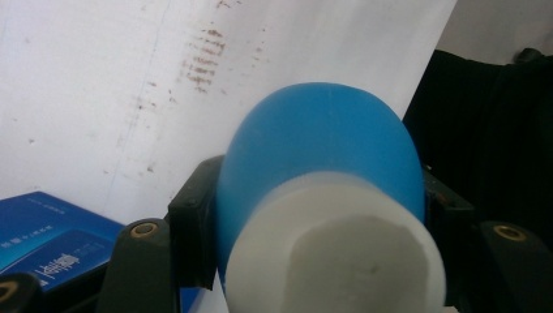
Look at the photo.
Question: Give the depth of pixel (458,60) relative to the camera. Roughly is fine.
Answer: 422 millimetres.

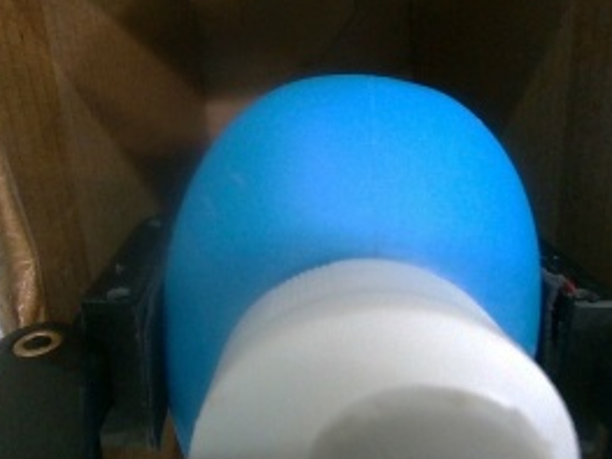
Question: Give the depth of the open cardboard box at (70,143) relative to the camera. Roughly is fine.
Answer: 75 millimetres.

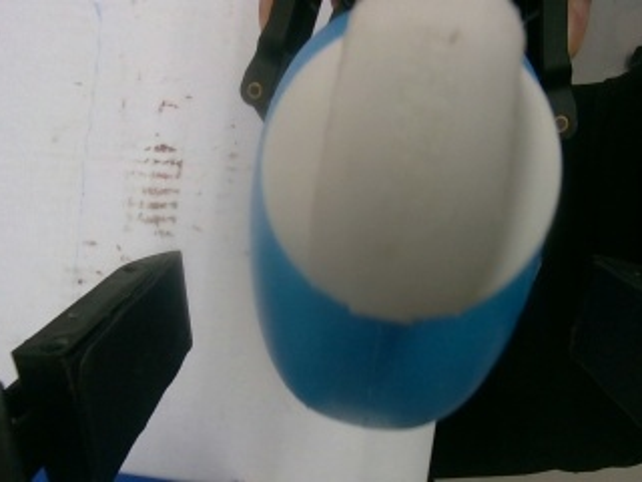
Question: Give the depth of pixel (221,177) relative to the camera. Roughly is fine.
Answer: 340 millimetres.

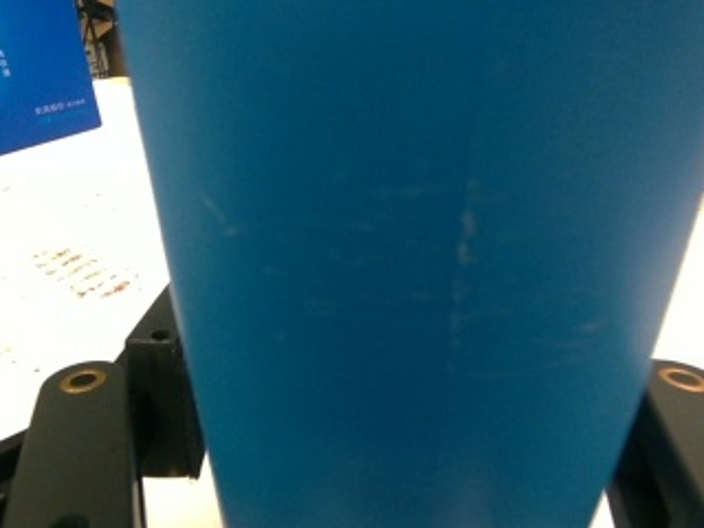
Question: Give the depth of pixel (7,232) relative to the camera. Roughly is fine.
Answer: 274 millimetres.

